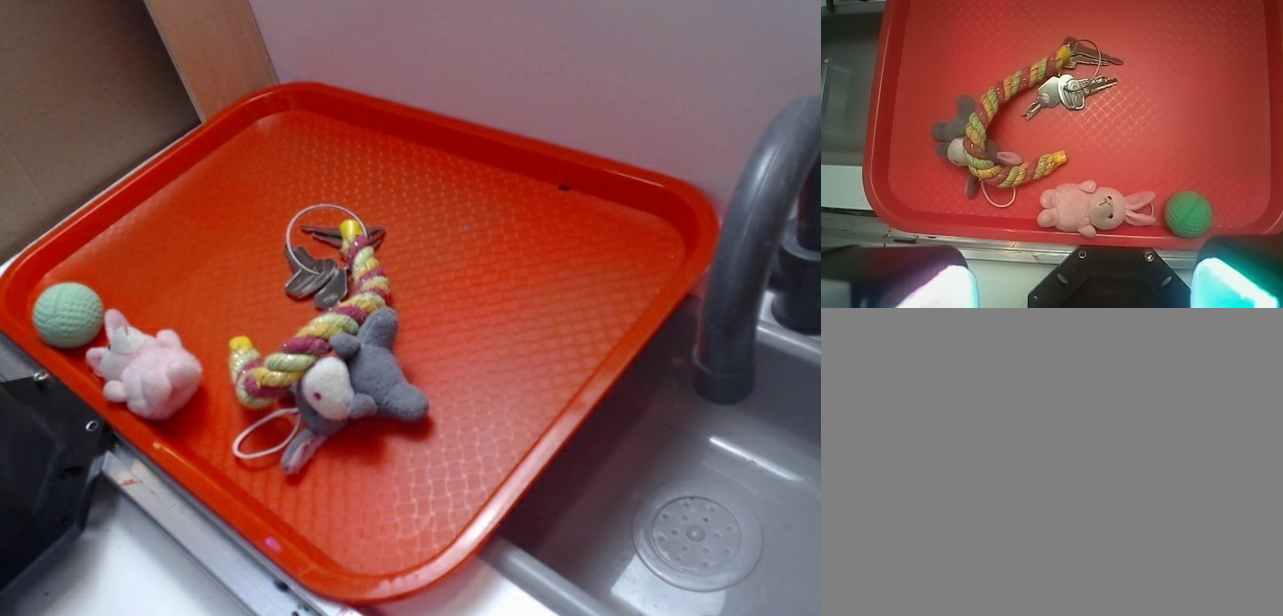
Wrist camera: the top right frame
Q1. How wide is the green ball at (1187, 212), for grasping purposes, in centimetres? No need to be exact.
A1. 4

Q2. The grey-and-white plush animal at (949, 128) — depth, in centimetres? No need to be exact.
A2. 27

